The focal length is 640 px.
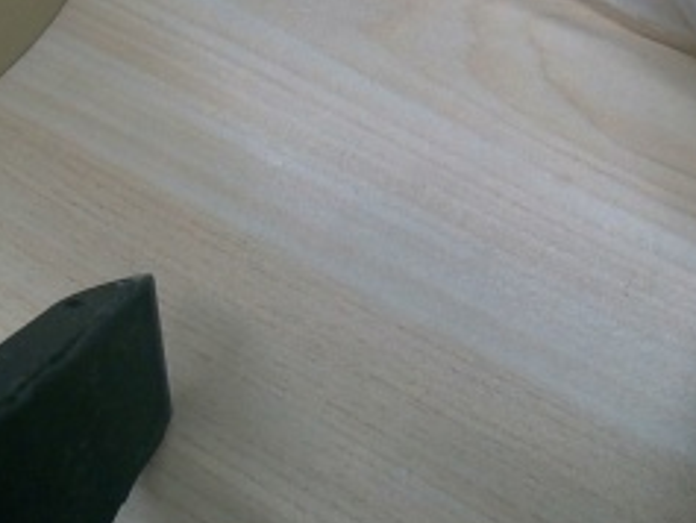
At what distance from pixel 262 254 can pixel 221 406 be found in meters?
0.027

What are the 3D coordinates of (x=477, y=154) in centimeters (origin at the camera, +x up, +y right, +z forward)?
(2.0, 2.5, 11.9)

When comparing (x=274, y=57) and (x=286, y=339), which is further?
(x=274, y=57)

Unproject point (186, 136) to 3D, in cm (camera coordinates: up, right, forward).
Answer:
(2.4, -3.1, 12.7)

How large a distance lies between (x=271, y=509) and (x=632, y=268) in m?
0.070

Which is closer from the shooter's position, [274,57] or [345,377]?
[345,377]

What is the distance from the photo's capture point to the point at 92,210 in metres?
0.121

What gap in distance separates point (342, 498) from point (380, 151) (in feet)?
0.203

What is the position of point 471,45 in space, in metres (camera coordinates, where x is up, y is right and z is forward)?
(0.045, 0.026, 0.131)

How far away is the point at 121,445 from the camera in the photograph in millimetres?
77

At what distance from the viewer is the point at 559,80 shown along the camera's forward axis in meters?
0.124

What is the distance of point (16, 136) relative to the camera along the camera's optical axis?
5.15 inches

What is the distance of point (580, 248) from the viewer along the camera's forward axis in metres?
0.108

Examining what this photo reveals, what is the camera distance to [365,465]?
0.315 ft

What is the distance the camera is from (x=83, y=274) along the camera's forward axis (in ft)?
0.379

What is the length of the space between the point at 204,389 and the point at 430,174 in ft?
0.178

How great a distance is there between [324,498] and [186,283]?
0.043m

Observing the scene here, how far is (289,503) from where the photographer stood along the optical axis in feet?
0.312

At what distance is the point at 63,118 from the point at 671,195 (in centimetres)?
11.8

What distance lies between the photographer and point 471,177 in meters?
0.116

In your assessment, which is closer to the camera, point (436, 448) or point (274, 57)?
point (436, 448)
